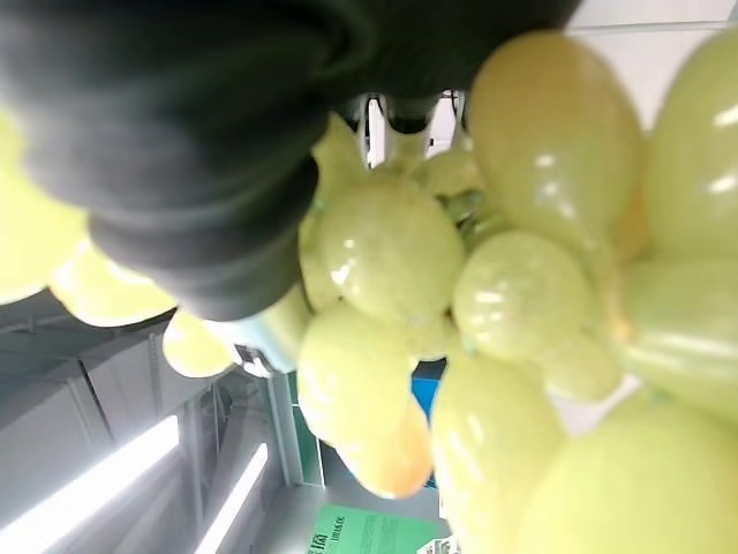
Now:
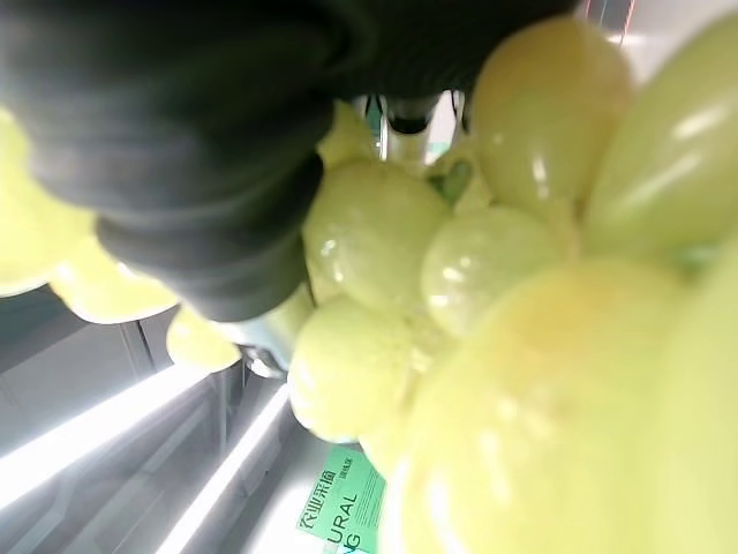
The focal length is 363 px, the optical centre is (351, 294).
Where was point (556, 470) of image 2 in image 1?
out of view
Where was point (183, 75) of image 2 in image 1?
on the gripper
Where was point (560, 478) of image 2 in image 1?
out of view
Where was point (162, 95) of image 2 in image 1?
on the gripper
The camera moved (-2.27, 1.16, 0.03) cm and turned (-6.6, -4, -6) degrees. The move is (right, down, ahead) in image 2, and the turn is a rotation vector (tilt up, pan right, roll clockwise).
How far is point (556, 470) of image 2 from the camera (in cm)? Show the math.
Match in image 1: out of view, so can't triangulate
Estimated depth ≈ 5.2 cm
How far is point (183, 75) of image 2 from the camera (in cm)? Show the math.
Match in image 1: it moves with the camera, so can't triangulate
Estimated depth ≈ 4.9 cm
